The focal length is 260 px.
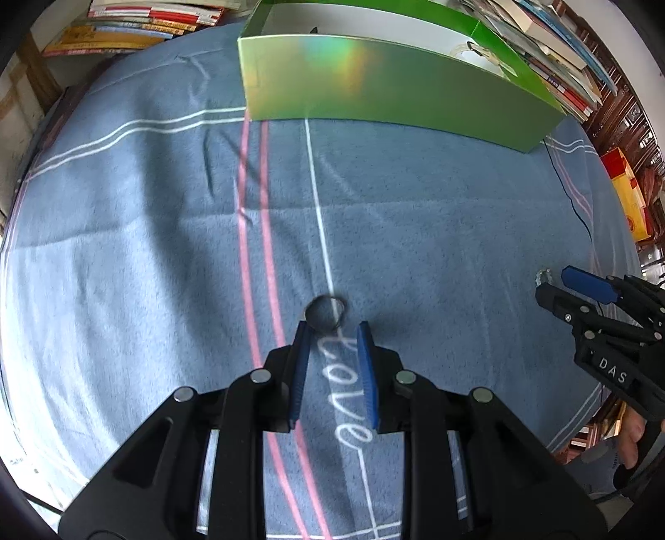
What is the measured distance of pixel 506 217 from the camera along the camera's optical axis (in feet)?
0.55

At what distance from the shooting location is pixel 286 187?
152mm

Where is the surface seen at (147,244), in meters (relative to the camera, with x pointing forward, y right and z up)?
(0.128, -0.115, 0.012)

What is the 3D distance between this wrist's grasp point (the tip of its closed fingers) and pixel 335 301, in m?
0.02

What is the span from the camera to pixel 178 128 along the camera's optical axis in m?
0.16

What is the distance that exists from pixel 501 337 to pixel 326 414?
4.88 inches

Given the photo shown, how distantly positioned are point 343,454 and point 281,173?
0.568 ft

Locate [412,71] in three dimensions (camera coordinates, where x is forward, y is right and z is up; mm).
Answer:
(125, 51, 124)

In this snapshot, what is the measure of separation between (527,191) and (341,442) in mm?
253

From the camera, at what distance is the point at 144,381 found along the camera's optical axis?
108 mm

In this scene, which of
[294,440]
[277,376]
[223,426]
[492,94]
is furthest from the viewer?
[492,94]

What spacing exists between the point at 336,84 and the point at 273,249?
11.5cm

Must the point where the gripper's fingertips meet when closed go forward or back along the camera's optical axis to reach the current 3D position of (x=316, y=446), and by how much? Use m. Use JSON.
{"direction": "back", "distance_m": 0.019}

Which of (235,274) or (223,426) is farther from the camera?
(235,274)

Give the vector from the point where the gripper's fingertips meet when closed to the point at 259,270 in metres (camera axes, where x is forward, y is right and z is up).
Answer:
(0.005, -0.040, 0.031)

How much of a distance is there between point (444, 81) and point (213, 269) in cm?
19.2

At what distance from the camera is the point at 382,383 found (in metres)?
0.08

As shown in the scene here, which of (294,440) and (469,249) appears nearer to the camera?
(294,440)

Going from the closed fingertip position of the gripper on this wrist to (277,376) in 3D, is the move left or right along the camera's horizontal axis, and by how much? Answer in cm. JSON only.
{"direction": "left", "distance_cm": 1.8}

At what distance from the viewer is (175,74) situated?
0.579ft

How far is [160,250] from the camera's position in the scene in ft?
0.42

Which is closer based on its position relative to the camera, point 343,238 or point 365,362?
point 365,362

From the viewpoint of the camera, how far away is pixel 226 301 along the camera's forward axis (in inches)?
5.06

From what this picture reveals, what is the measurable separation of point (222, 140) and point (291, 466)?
21.5 centimetres

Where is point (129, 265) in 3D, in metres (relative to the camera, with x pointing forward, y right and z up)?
(0.125, -0.129, -0.001)

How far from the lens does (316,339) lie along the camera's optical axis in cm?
12.9

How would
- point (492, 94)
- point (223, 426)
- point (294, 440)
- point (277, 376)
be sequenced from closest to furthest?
point (223, 426) → point (277, 376) → point (294, 440) → point (492, 94)
